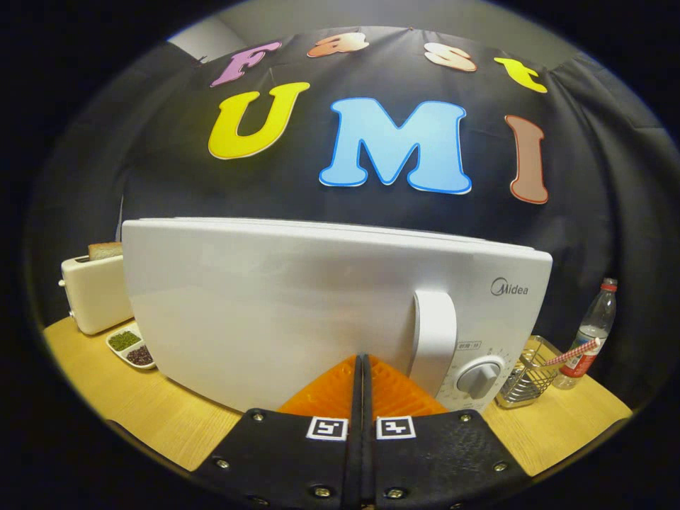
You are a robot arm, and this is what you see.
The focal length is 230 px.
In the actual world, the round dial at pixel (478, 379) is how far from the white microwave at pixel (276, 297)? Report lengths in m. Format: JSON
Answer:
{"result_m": 0.150}
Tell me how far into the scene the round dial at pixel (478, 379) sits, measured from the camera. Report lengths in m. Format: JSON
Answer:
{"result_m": 0.118}
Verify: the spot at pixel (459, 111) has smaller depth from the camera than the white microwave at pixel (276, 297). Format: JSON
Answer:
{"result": false}
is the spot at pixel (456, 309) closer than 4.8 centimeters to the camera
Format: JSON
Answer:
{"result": false}
